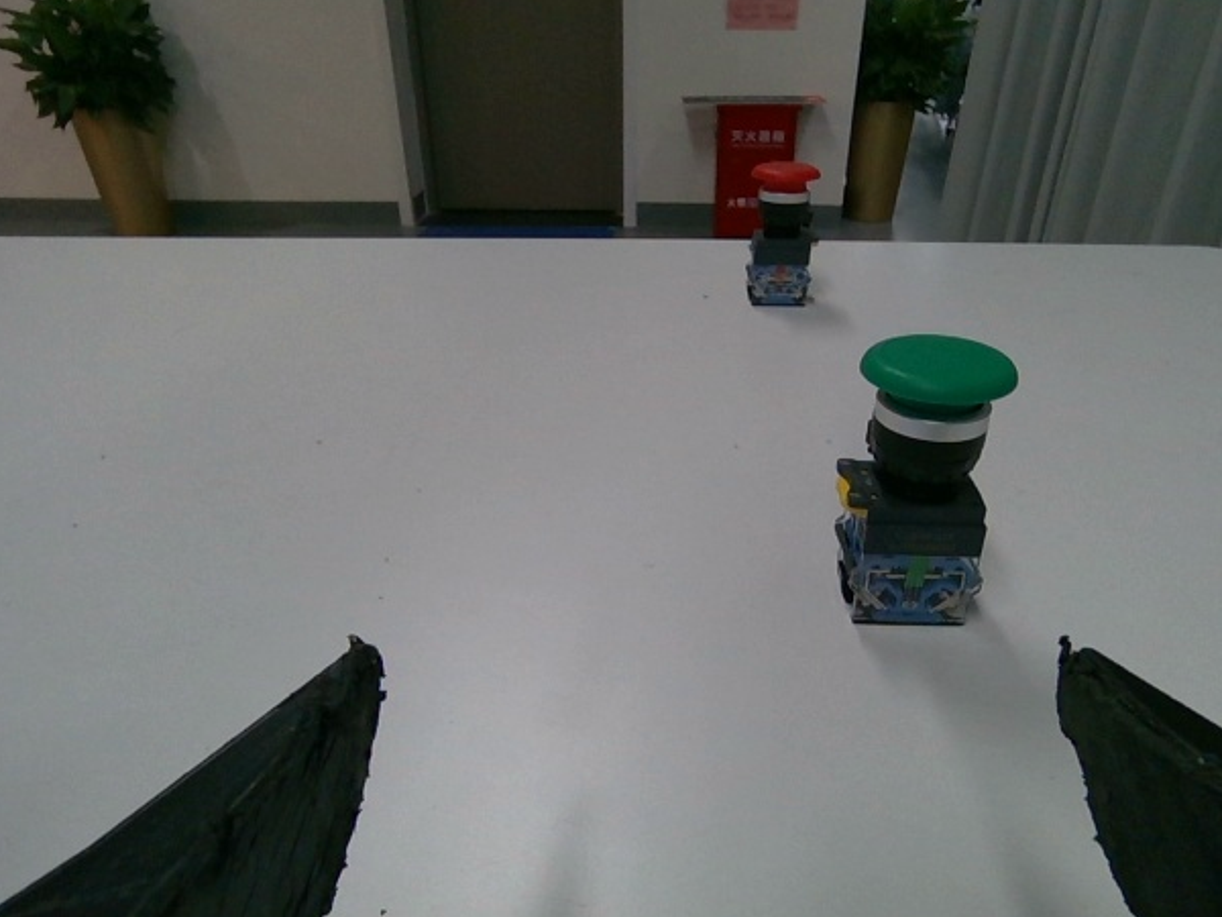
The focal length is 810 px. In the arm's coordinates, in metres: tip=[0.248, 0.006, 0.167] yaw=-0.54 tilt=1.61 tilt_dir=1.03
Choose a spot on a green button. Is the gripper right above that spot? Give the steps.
Green button: pixel (935, 375)
Spot straight below the gripper: below the image
Gap right in the image ≈ 0.065 m
Gap up in the image ≈ 0.111 m
Image right, in the arm's axes = (cos(yaw), sin(yaw)) = (cos(-0.54), sin(-0.54)) = (0.858, -0.514)
Image up, in the arm's axes = (-sin(yaw), cos(yaw)) = (0.514, 0.858)
Move = gap right · image right + gap up · image up = 0.065 · (0.858, -0.514) + 0.111 · (0.514, 0.858) = (0.113, 0.062) m
Goal = tip + move = (0.248, 0.006) + (0.113, 0.062) = (0.361, 0.068) m
Length of the move = √(0.113² + 0.062²) = 0.129 m
Lined up (within 0.02 m)? 0.129 ≥ 0.02, so no
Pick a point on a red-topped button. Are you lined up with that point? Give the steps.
Red-topped button: pixel (783, 174)
Spot straight below the gripper: below the image
Gap right in the image ≈ 0.070 m
Gap up in the image ≈ 0.405 m
Image right, in the arm's axes = (cos(yaw), sin(yaw)) = (cos(-0.54), sin(-0.54)) = (0.858, -0.514)
Image up, in the arm's axes = (-sin(yaw), cos(yaw)) = (0.514, 0.858)
Move = gap right · image right + gap up · image up = 0.070 · (0.858, -0.514) + 0.405 · (0.514, 0.858) = (0.268, 0.312) m
Goal = tip + move = (0.248, 0.006) + (0.268, 0.312) = (0.516, 0.318) m
Length of the move = √(0.268² + 0.312²) = 0.411 m
Lined up (within 0.02 m)? 0.411 ≥ 0.02, so no
